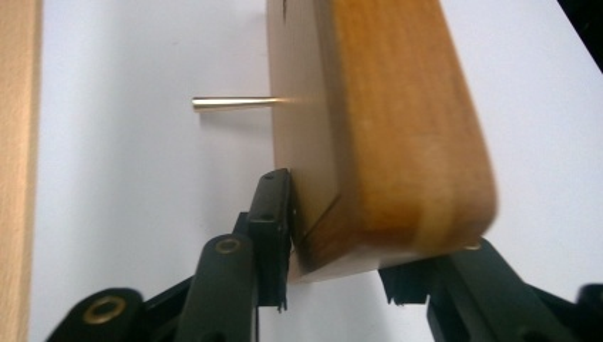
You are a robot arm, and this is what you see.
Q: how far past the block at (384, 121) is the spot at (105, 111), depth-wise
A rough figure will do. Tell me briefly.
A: The spot at (105, 111) is farther by 4 inches.
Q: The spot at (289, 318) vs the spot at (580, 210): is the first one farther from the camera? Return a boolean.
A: False
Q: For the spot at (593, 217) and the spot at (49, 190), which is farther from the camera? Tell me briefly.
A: I think the spot at (593, 217).
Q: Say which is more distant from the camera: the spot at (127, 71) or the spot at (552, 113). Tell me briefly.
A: The spot at (552, 113), it's more distant.
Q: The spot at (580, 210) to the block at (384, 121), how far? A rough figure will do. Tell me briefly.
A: Roughly 12 inches.
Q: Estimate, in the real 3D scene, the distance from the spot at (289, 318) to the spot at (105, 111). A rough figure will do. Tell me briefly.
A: 5 inches
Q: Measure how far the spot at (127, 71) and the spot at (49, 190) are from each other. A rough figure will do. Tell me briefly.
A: It's about 3 inches.
